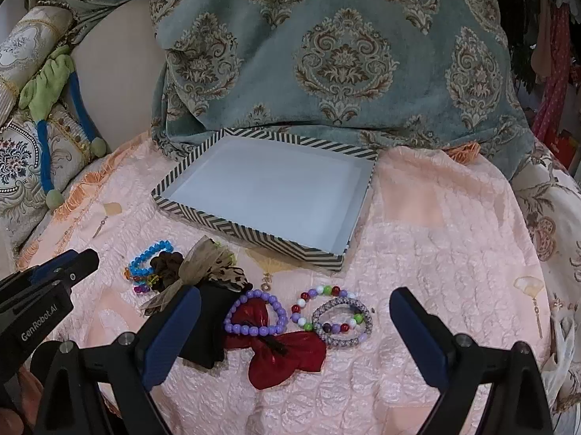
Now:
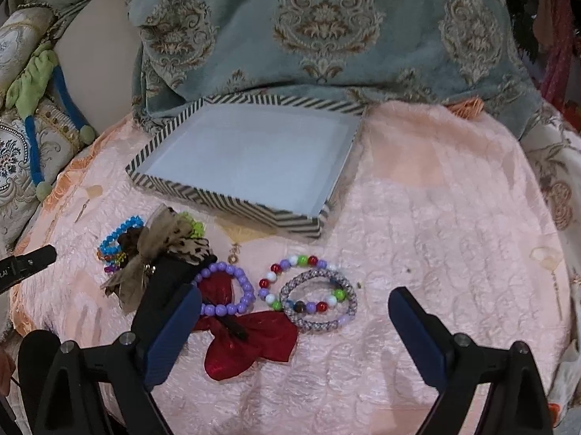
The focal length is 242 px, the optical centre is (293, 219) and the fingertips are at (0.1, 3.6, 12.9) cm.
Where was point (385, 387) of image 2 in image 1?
[396, 389]
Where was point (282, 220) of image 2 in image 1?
[311, 256]
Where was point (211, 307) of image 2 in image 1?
[255, 329]
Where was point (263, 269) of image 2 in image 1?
[293, 296]
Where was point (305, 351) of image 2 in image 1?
[332, 363]
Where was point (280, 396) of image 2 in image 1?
[313, 400]
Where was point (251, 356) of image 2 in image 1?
[291, 368]
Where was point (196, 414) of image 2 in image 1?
[237, 419]
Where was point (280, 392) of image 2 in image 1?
[313, 397]
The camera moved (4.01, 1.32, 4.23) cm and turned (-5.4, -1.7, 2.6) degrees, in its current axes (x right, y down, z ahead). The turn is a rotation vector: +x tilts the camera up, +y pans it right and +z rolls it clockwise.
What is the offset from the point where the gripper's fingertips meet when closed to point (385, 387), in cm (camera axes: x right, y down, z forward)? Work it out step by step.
In image 1: (396, 389)
Lens distortion: too large to triangulate
Depth by eye ≈ 13.8 cm
Right of the camera ≈ 6.9 cm
Down from the camera ≈ 12.4 cm
From the fingertips = (right, down, depth) - fingertips = (6.9, 12.4, 13.8) - (0.1, 3.6, 12.9) = (6.8, 8.8, 0.9) cm
Between the fingers? no
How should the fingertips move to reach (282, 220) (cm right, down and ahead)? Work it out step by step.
In image 1: (311, 256)
Lens distortion: small
Without the rotation = (311, 256) rotated by (5.4, 1.7, -2.6) degrees = (319, 232)
Shift in x = 319 - 282 = 37 px
Pixels from centre = 319 - 293 = 26 px
Depth = (focal length × move right - pixels from centre × move ahead) / shift = (242 × 4.01 - 26 × 4.23) / 37 = (970.42 - 109.98) / 37 = 860.44 / 37 = 23.3 cm
Right of the camera = (x - centre x) × depth / focal length = (282 - 293) × 23.3 / 242 = -1.1 cm
Down from the camera = (y - centre y) × depth / focal length = (220 - 219) × 23.3 / 242 = 0.1 cm
From the fingertips = (right, down, depth) - fingertips = (-1.1, 0.1, 23.3) - (0.1, 3.6, 12.9) = (-1.2, -3.5, 10.4) cm
Between the fingers? no
